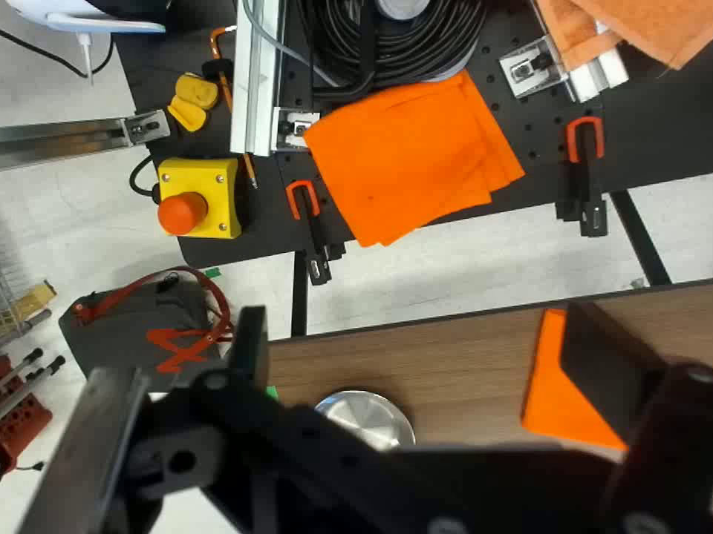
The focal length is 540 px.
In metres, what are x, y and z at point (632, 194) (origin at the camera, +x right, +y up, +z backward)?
(0.631, 0.167, -1.296)

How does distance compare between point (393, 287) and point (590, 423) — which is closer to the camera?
point (590, 423)

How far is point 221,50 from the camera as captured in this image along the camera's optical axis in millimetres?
544

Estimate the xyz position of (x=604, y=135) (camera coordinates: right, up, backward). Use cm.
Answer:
(22.9, 12.2, -52.1)

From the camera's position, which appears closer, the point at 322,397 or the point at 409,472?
the point at 409,472

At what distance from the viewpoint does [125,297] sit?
4.574 ft

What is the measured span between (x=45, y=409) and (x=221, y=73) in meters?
1.59

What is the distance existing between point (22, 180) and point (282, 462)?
1697mm

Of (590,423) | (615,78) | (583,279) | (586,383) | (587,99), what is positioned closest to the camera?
(586,383)

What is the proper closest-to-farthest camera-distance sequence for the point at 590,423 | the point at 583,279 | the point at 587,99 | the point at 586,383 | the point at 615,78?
the point at 586,383
the point at 615,78
the point at 587,99
the point at 590,423
the point at 583,279

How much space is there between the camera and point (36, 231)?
152.7cm

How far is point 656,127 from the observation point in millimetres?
515

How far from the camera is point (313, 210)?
572mm

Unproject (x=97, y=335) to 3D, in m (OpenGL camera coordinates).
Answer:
(-0.682, -0.181, -1.396)

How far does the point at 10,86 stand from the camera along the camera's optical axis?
1380 mm

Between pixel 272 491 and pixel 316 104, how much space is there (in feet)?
1.54

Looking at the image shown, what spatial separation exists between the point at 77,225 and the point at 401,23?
1320 millimetres

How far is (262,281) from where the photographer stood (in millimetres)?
1498

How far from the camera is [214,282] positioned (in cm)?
151.6

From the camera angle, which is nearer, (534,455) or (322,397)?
(534,455)

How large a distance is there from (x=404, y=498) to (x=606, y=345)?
89 mm

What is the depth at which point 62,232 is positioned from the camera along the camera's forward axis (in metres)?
1.52

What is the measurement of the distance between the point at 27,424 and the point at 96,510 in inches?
73.78
